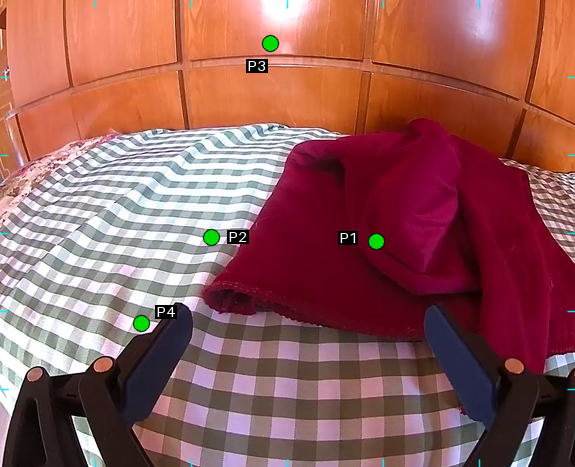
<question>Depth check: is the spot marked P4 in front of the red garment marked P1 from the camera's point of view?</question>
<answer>yes</answer>
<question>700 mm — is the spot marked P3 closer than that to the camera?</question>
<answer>yes</answer>
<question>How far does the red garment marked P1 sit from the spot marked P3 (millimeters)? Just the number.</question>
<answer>442</answer>
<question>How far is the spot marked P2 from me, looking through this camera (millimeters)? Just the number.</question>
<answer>278</answer>
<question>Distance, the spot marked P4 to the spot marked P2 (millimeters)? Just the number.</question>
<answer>113</answer>
